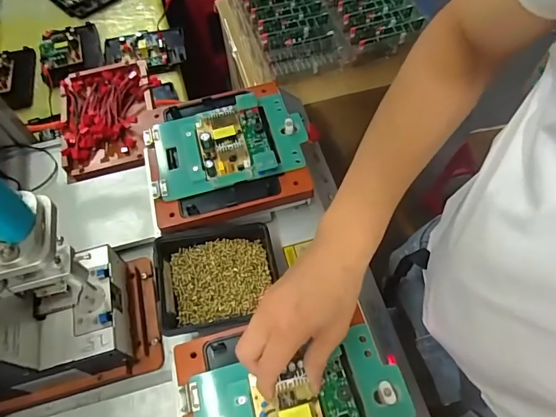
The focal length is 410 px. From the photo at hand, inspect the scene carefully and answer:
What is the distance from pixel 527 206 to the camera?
0.308m

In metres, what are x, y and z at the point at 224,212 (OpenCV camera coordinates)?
(-0.066, 0.004, 0.505)

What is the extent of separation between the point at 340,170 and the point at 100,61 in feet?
2.025

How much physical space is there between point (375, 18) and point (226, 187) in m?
0.563

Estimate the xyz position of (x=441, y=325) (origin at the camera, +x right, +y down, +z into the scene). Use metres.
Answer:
(0.168, 0.121, 0.423)

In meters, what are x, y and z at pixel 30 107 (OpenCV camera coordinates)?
(-0.526, -0.215, 0.875)

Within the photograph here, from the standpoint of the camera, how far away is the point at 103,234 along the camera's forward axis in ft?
1.796

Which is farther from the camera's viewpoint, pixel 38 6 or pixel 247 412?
pixel 38 6

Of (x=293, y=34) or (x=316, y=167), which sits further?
(x=293, y=34)

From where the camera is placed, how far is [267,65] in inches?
32.33

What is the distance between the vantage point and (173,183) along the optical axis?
52.6 centimetres

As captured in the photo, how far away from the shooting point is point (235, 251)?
50.6cm

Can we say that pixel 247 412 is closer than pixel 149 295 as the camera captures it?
Yes

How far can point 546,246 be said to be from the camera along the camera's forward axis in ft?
0.951

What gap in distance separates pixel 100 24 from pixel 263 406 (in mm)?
989

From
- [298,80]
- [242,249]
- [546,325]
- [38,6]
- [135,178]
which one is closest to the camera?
[546,325]

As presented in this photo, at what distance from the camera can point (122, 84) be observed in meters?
0.674

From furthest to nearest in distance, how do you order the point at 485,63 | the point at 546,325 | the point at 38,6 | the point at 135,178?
the point at 38,6, the point at 135,178, the point at 485,63, the point at 546,325

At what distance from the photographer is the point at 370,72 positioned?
0.834 metres

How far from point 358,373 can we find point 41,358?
0.313 m

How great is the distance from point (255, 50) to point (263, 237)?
0.499 m

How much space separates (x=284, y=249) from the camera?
542mm

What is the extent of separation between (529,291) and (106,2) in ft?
3.770
